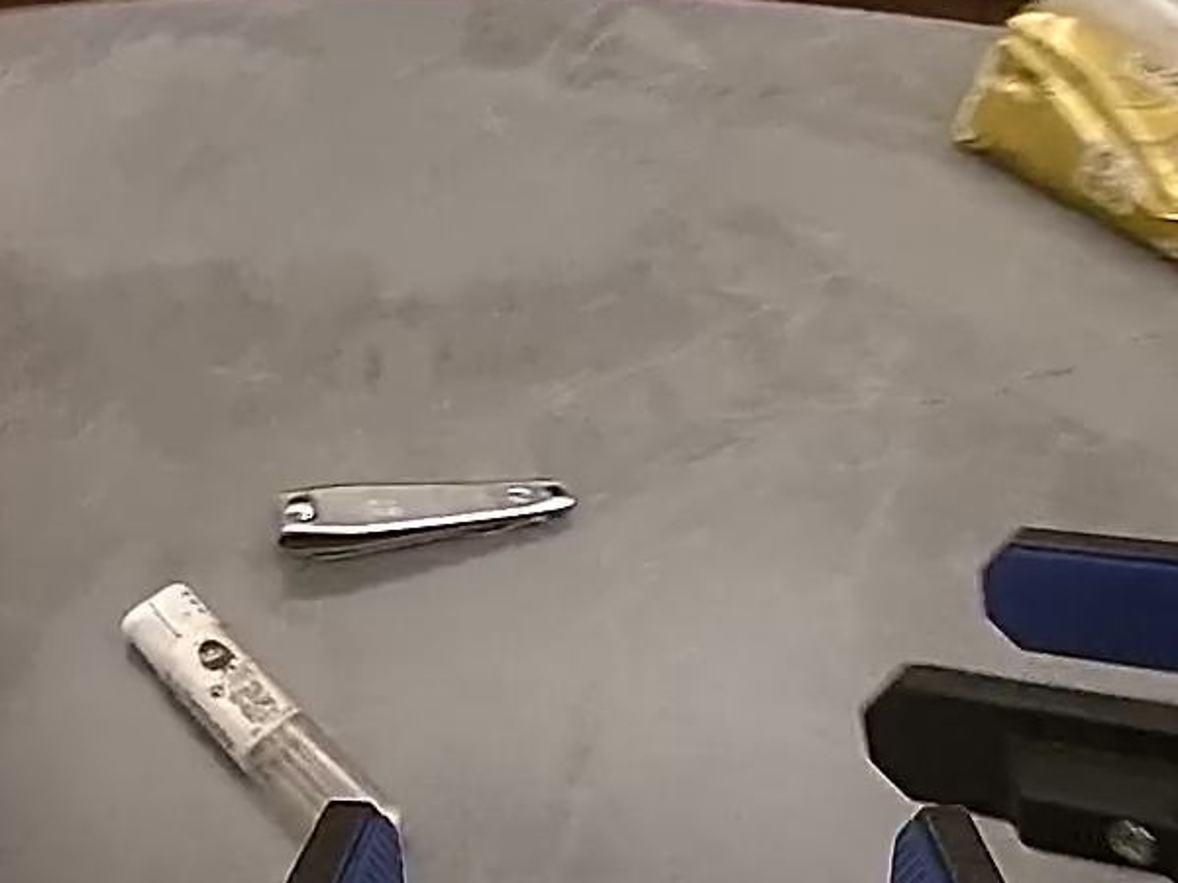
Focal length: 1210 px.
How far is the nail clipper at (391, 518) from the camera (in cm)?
30.7
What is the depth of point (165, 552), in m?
0.283
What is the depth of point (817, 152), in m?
0.455
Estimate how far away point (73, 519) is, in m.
0.284
